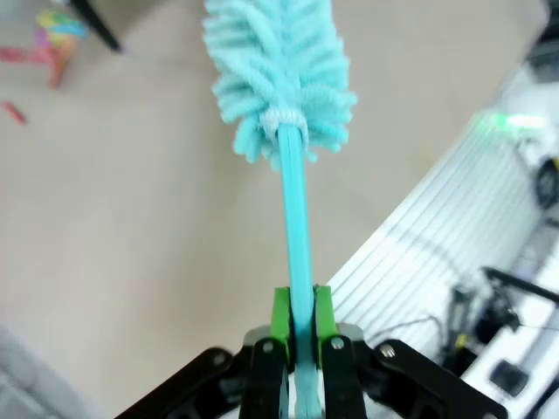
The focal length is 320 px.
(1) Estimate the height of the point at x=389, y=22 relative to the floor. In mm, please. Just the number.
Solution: 0
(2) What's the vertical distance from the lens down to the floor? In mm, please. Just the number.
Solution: 369
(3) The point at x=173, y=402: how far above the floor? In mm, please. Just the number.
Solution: 296
